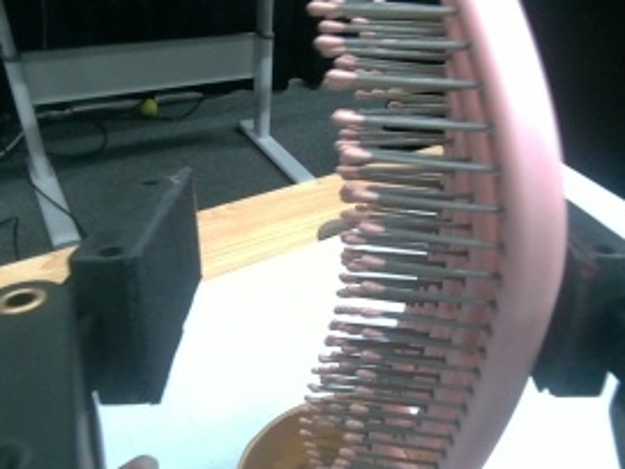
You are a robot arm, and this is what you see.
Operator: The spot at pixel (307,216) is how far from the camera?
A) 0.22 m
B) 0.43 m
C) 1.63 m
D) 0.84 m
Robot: B)
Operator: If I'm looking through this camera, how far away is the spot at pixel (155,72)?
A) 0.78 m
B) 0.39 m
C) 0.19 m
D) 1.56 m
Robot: D)
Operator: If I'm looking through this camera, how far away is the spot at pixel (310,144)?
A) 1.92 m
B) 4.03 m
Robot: A)
